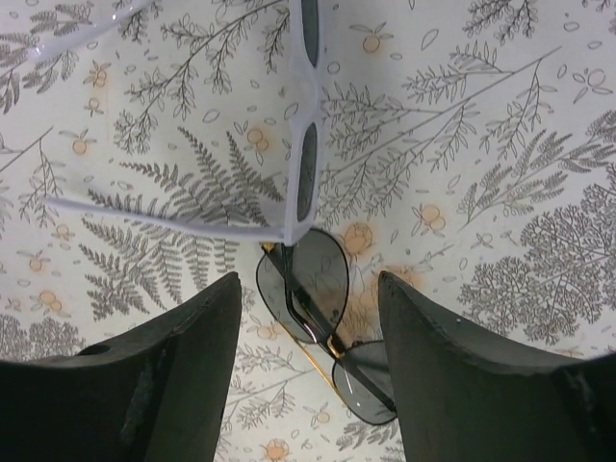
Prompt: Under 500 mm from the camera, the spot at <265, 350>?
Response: yes

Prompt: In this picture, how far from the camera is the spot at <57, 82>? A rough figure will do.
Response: 21 cm

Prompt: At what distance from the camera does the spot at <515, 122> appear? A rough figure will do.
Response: 20 cm

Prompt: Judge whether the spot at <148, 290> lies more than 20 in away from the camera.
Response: no

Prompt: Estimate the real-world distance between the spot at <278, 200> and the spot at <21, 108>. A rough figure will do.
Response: 16 cm

